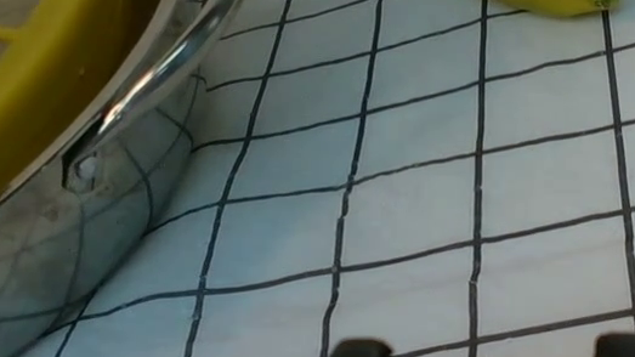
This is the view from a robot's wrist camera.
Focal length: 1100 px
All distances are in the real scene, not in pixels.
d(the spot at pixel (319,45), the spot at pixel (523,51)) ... 3.9 inches
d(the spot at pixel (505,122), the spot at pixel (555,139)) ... 0.9 inches
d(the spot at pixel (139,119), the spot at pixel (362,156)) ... 3.3 inches
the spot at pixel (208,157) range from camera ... 17.4 inches
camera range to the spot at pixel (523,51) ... 16.0 inches
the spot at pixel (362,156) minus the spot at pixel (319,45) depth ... -2.6 inches
